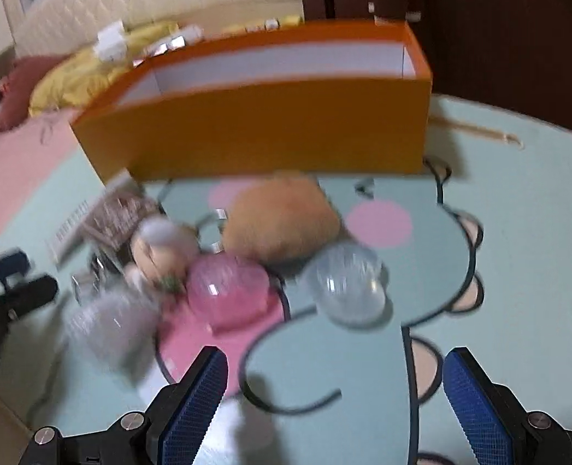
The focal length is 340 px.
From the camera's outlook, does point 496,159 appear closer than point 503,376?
No

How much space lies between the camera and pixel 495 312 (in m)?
0.124

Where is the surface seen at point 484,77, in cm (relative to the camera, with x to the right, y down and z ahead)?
(41.9, -35.6, 59.0)

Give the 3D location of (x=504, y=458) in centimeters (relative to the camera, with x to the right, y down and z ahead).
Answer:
(4.8, 5.1, 5.1)

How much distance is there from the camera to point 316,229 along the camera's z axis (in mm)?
142

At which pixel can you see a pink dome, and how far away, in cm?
(228, 291), 14.2 cm

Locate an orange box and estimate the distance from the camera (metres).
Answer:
[273,127], 0.180 metres

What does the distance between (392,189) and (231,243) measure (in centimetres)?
9.8

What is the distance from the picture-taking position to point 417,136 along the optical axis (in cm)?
16.8

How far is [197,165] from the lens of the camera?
0.698ft

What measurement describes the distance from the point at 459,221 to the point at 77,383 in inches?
8.57

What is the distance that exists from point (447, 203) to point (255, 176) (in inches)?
4.61

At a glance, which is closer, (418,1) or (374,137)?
(374,137)

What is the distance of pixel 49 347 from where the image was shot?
15.0 cm

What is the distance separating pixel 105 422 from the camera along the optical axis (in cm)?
11.9

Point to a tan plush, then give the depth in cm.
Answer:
(281, 217), 14.2 cm

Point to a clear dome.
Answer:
(347, 283)

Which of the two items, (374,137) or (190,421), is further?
(374,137)

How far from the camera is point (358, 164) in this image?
0.191m

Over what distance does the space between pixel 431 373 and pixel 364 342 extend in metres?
0.031

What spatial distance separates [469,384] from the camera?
79 millimetres
